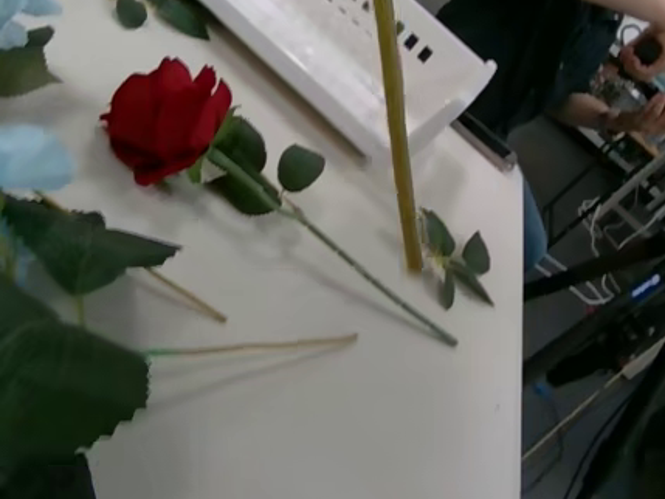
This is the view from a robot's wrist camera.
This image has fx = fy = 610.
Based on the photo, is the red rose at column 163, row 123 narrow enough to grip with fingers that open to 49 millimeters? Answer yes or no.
no
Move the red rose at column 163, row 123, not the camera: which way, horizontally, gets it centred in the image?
right
